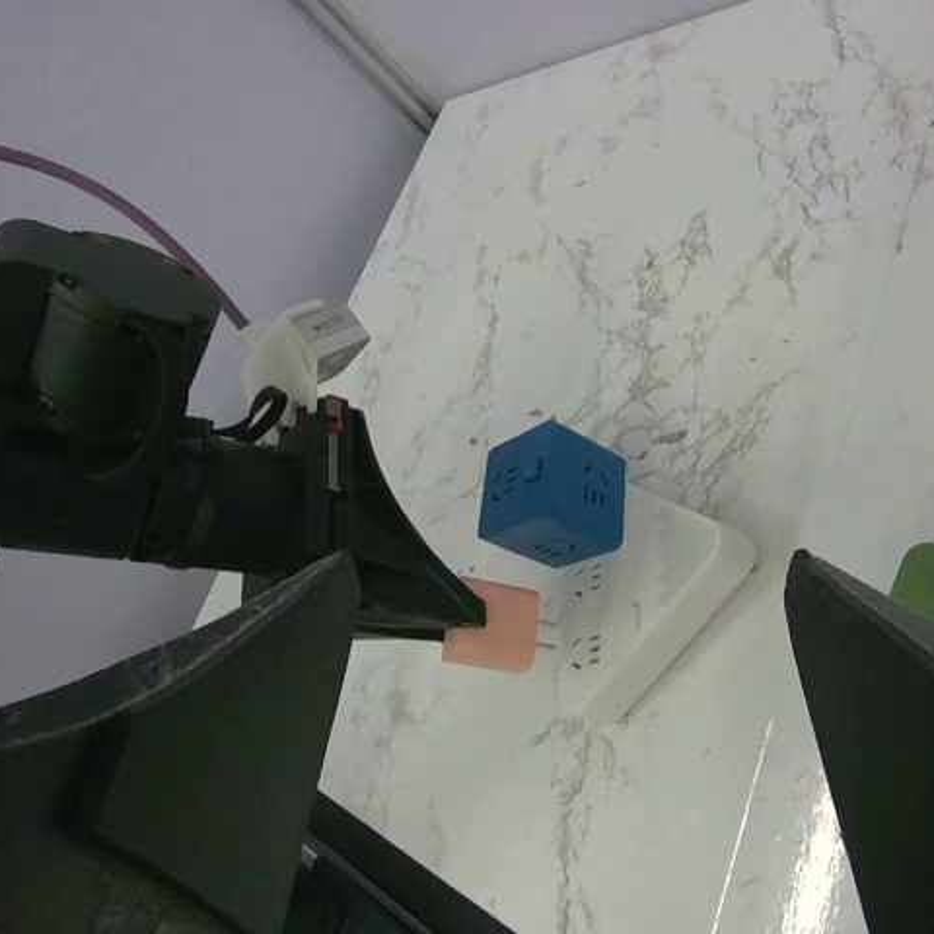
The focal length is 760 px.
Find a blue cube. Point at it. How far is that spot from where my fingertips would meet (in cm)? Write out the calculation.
Where the fingertips would meet: pixel (568, 575), depth ≈ 14.9 cm
Blue cube: pixel (553, 487), depth ≈ 40.3 cm
Forward = object depth - fingertip depth = 40.3 - 14.9 = 25.4 cm
Right of the fingertips ≈ -1.1 cm
Down from the fingertips ≈ -1.1 cm
Total distance = √(forward² + right² + down²) = √(25.4² + (-1.1)² + (-1.1)²) = 25.4 cm
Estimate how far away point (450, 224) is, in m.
0.767
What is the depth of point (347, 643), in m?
0.146
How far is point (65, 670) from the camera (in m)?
0.713
